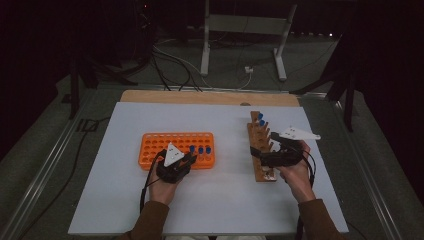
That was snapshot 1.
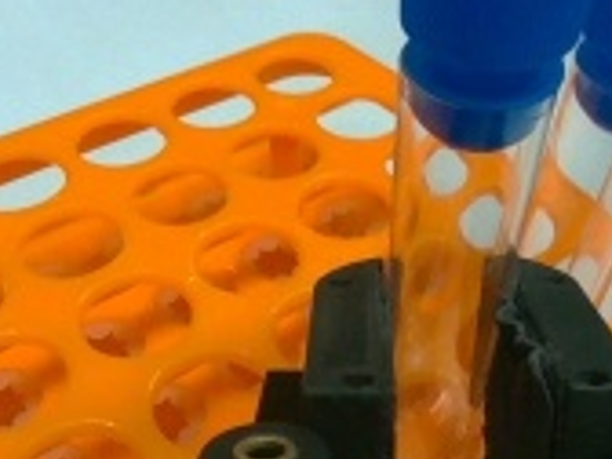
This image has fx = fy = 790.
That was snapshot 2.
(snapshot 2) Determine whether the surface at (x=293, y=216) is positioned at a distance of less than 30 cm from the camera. yep
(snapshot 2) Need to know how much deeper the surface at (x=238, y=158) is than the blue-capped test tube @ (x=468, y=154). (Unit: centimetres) 10.9
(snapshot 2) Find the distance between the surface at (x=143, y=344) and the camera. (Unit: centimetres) 13.1
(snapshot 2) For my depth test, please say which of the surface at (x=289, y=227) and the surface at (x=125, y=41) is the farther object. surface at (x=125, y=41)
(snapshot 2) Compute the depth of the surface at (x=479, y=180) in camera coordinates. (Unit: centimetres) 6.2
